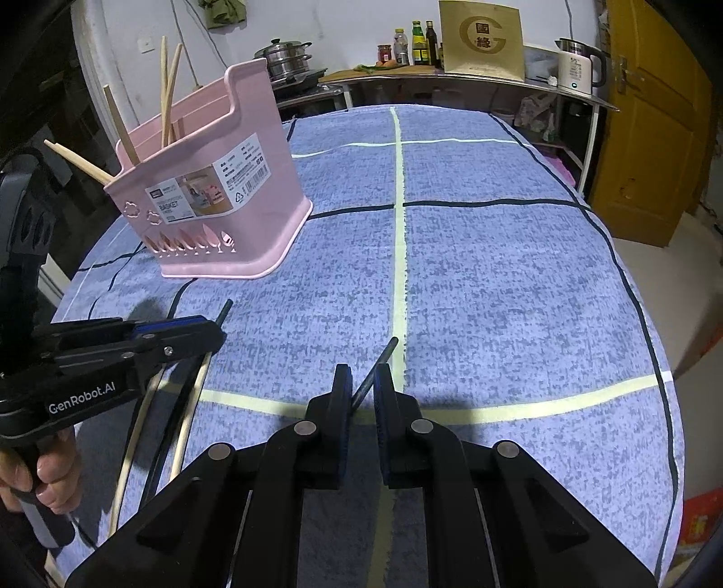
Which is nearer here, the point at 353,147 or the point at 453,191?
the point at 453,191

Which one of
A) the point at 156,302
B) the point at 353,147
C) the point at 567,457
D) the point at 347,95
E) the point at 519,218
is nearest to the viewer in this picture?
the point at 567,457

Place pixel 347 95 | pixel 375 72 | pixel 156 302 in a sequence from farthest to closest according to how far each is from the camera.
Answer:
pixel 347 95 > pixel 375 72 > pixel 156 302

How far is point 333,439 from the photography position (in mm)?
75

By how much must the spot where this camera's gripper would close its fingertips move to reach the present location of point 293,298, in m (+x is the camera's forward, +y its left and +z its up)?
(0.037, 0.041, 0.040)

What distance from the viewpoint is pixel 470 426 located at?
10.4cm

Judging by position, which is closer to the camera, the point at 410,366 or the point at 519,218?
the point at 410,366

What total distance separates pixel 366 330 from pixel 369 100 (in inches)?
52.58

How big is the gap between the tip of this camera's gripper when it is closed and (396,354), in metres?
0.021

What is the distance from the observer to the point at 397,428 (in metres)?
0.079

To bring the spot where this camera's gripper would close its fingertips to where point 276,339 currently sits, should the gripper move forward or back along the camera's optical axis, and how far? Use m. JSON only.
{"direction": "forward", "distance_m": 0.021}

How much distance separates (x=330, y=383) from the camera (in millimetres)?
129

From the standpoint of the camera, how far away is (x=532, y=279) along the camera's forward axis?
14.0 cm

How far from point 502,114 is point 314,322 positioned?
1.412m

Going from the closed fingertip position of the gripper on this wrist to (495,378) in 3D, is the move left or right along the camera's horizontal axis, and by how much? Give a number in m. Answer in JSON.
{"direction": "right", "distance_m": 0.062}

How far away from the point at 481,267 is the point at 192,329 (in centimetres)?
17.1

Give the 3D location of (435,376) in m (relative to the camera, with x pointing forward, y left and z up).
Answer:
(0.121, -0.035, -0.033)

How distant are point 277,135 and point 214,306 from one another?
13.2cm

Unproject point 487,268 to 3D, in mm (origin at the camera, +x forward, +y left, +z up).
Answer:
(151, -76, 21)

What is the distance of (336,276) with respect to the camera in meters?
0.170

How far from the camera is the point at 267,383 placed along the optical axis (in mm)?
135

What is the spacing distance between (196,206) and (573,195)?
0.301 meters

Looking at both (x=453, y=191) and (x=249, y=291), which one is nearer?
(x=249, y=291)

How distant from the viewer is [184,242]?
18.1 centimetres

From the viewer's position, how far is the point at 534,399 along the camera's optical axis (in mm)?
103

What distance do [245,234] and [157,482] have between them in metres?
0.168

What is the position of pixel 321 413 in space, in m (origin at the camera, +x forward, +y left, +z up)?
(0.088, 0.012, -0.037)
